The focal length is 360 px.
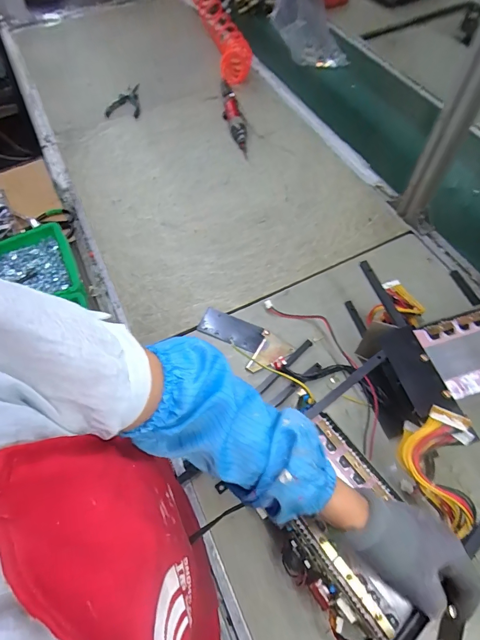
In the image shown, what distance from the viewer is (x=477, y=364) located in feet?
1.614

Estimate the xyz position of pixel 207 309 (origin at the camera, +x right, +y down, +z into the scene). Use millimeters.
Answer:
(-62, -20, 687)

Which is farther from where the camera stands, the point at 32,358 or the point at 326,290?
the point at 326,290

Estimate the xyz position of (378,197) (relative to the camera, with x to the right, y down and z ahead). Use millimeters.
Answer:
(307, -271, 804)

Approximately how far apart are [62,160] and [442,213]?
0.900m

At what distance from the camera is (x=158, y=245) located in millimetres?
762

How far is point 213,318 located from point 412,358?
34.5 centimetres

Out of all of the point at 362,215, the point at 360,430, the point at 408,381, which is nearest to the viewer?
the point at 408,381

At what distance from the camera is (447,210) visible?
753 millimetres

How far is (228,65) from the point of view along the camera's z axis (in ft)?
3.312

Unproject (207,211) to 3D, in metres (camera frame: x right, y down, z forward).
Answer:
(-0.073, -0.242, 0.809)

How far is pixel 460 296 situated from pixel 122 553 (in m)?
0.683

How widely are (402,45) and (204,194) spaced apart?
77.3 cm

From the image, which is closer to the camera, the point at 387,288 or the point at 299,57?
the point at 387,288

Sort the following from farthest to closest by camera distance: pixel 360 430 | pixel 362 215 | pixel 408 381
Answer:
1. pixel 362 215
2. pixel 360 430
3. pixel 408 381

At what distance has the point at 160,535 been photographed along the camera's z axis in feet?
0.794

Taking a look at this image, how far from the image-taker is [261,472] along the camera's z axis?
311mm

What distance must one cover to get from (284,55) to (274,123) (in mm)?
200

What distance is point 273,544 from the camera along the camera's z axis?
0.509 metres

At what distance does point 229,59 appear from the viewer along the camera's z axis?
3.283 ft

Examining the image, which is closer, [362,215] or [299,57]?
[362,215]

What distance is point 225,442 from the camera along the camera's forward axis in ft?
1.009

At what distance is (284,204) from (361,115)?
1.740 ft
